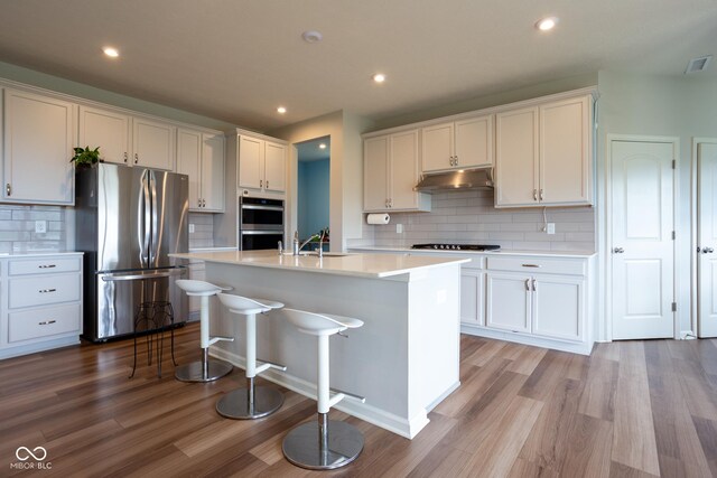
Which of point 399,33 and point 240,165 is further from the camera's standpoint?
point 240,165

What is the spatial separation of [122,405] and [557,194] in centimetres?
398

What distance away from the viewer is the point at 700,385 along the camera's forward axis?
2.60 meters

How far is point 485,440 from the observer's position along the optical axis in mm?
1938

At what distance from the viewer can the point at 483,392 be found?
2.52 metres

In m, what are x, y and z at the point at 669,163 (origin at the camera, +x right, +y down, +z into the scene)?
(3.19, -0.77, 3.73)

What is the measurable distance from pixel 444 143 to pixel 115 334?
4067 millimetres

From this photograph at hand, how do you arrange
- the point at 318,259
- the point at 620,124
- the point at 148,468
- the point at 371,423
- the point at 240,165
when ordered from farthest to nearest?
the point at 240,165 → the point at 620,124 → the point at 318,259 → the point at 371,423 → the point at 148,468

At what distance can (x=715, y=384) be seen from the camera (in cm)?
261

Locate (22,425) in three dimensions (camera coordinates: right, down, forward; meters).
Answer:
(-1.90, 1.06, 2.06)

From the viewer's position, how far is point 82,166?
3.65 metres

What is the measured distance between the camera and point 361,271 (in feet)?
5.77

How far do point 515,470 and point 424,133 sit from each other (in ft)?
12.0

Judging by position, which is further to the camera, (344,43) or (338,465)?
(344,43)

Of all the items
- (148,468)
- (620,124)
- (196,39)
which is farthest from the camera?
(620,124)

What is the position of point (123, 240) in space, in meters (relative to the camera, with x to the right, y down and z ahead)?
(-2.37, 0.01, 3.67)

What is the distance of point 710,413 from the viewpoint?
7.22 feet

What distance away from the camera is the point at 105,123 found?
3.85 m

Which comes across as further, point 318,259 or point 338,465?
point 318,259

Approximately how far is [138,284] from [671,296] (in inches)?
216

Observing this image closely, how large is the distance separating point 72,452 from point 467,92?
448cm

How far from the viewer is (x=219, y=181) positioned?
489cm

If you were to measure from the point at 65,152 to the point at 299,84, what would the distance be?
2.42m
